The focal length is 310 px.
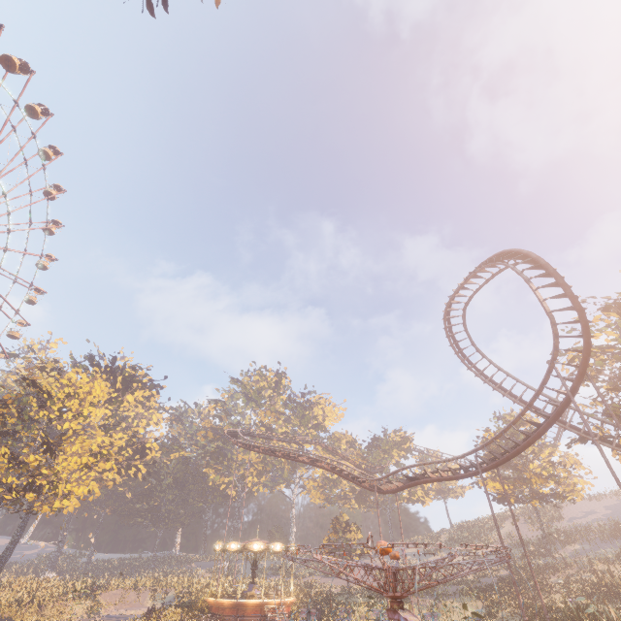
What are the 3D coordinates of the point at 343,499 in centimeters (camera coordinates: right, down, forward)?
(645, 3744, 6159)

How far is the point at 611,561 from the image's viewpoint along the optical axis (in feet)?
104

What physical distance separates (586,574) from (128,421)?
75085 mm

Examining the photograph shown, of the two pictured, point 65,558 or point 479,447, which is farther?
point 65,558

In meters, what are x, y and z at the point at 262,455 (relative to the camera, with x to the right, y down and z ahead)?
(-10.62, 32.06, 68.62)

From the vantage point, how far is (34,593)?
30344mm

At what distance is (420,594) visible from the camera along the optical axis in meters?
29.6

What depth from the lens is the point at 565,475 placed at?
35500 mm

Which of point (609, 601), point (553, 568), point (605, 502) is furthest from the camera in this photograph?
point (605, 502)

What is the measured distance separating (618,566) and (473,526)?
32832mm

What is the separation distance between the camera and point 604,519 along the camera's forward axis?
46.1m

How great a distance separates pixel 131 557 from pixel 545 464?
269 ft

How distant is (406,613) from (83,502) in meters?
75.6

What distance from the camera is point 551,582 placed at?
93.6 feet

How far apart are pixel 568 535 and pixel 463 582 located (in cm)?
1967

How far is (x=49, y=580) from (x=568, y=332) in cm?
6162

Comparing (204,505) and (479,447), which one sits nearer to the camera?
(479,447)

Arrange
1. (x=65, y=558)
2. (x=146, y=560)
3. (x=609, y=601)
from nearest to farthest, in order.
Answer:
(x=609, y=601)
(x=146, y=560)
(x=65, y=558)

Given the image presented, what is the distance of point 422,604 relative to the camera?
29031 millimetres

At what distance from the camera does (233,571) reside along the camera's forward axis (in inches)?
2185

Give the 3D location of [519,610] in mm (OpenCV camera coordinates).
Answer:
(15836, 22744, 23516)

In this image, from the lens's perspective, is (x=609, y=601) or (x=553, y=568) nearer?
(x=609, y=601)

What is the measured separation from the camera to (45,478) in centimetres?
2939
